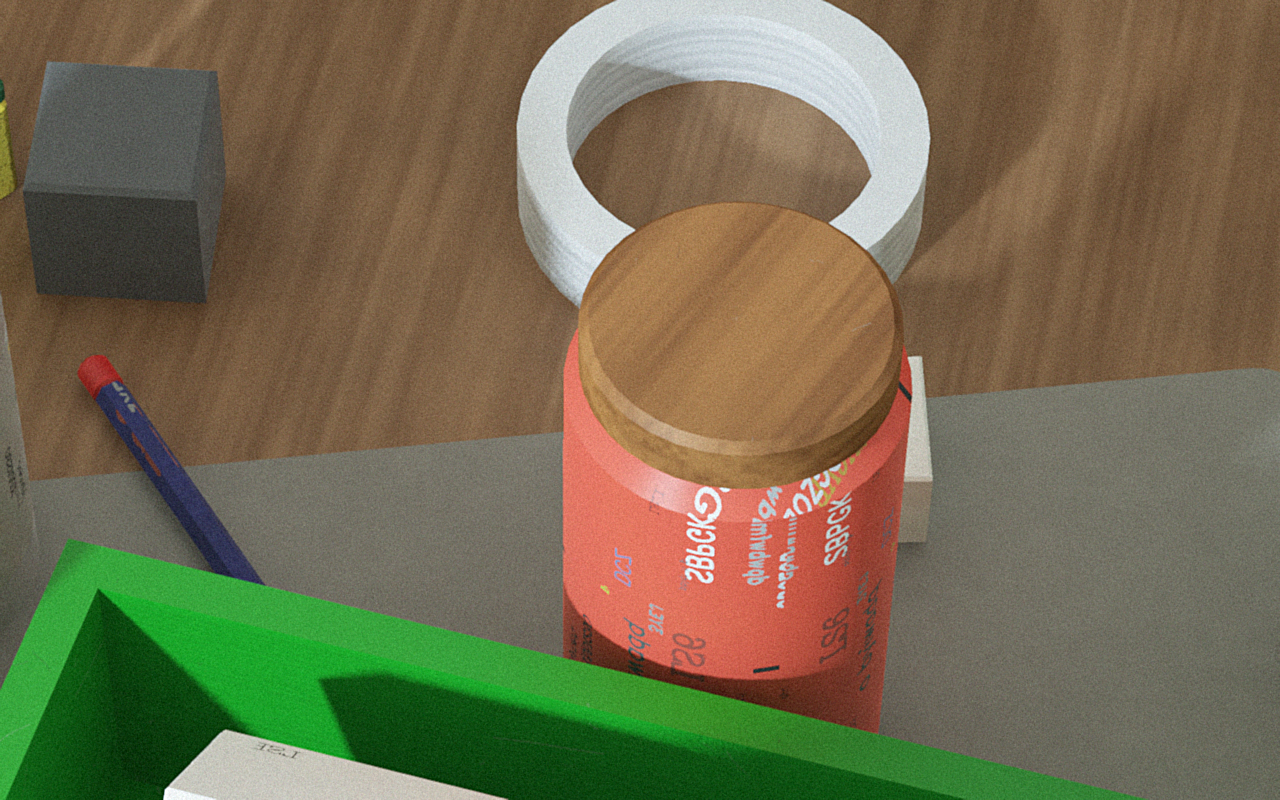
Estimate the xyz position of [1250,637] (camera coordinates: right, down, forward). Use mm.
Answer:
(139, 54, 1042)

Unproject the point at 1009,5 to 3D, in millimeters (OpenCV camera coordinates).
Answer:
(94, -100, 1162)

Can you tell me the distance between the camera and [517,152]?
1110mm

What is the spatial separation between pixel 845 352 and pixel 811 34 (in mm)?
232

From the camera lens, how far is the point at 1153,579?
3.451ft

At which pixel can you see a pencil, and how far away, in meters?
(164,470), 1.057 meters

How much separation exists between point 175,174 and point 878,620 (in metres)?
0.215

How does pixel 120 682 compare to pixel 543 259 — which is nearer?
pixel 120 682

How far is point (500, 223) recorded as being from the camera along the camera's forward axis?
1.115m

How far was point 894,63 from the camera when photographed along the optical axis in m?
1.117

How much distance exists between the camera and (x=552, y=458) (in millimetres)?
1071

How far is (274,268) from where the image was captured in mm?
1105

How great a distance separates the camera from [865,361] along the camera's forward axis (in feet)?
2.964

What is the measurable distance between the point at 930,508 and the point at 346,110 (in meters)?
0.186

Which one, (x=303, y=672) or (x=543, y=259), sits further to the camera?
(x=543, y=259)

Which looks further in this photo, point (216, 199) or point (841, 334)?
point (216, 199)

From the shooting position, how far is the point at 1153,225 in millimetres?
1118

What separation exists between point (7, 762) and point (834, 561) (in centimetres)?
17.2
